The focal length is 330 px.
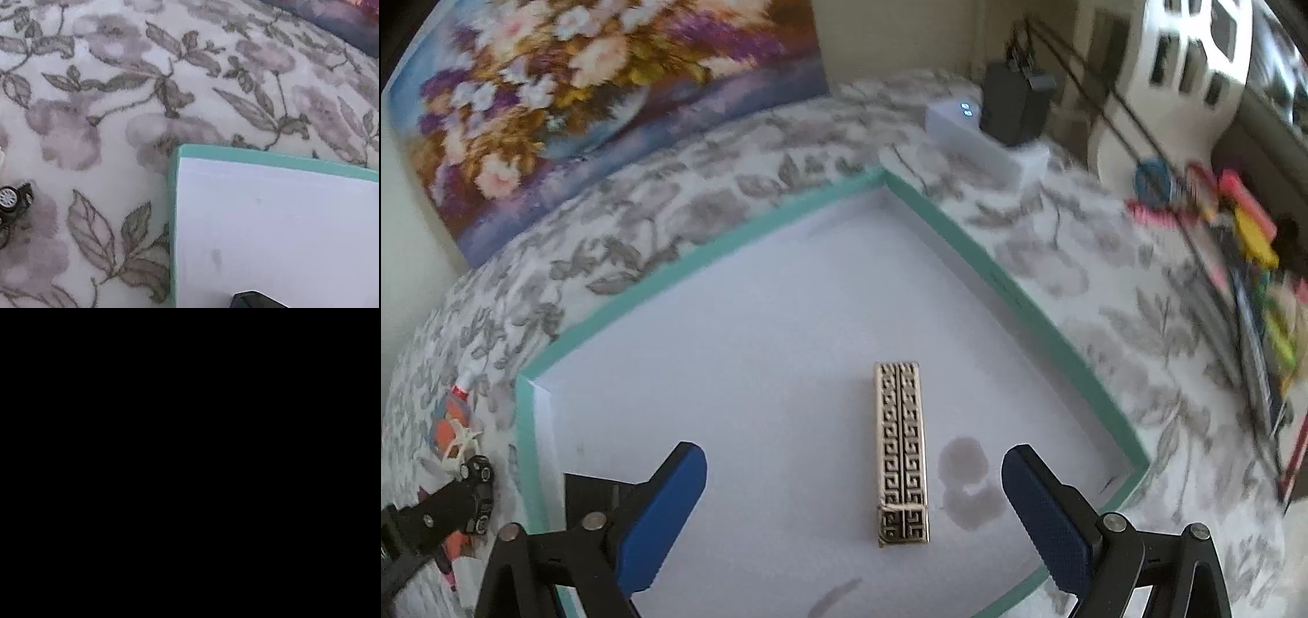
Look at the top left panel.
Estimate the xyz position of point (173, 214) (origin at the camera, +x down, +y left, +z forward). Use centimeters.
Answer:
(3.3, 0.9, 18.2)

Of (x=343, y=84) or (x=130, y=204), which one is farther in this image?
(x=343, y=84)

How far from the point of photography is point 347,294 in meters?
0.222

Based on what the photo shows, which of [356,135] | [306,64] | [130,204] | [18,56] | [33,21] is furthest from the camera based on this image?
[306,64]

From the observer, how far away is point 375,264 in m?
0.246

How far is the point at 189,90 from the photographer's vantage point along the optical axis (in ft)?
0.884

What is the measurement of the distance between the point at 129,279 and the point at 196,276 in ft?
0.138

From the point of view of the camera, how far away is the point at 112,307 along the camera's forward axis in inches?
6.66

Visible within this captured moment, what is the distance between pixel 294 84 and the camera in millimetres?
322

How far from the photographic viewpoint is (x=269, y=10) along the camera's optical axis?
1.287 feet

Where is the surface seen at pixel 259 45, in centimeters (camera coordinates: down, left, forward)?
(-11.5, -7.9, 33.8)

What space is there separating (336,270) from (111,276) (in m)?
0.171

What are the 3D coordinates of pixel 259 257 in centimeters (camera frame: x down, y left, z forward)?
(6.7, -4.9, 21.2)

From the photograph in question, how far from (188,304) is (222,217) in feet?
0.204

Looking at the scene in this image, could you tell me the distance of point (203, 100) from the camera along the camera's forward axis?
26.9cm

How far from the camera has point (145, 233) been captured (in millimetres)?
198

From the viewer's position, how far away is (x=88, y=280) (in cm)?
17.2

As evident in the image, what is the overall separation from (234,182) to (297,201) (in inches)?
2.19

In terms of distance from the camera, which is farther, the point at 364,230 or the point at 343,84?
the point at 343,84

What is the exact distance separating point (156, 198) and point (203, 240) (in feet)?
0.135

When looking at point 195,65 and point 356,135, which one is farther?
point 356,135

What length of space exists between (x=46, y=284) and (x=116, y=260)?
44 millimetres

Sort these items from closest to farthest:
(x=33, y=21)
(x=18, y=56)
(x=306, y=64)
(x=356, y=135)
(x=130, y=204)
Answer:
(x=130, y=204)
(x=18, y=56)
(x=33, y=21)
(x=356, y=135)
(x=306, y=64)
